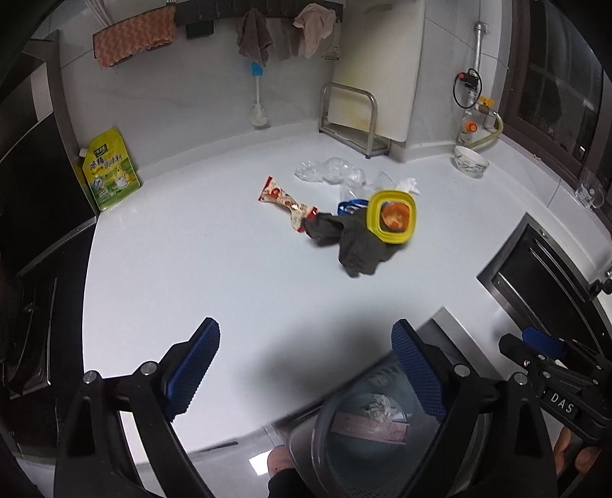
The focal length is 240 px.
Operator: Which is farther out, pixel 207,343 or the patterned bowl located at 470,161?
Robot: The patterned bowl located at 470,161.
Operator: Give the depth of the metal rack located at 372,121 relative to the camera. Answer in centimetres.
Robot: Approximately 45.9 centimetres.
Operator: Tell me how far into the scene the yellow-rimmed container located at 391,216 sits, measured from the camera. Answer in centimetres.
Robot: Approximately 32.8 centimetres.
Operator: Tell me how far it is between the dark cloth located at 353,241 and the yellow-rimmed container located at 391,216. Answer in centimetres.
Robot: Approximately 9.0 centimetres.
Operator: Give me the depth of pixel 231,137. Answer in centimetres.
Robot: Approximately 53.5 centimetres.
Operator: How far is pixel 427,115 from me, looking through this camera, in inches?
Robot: Approximately 18.8 inches.
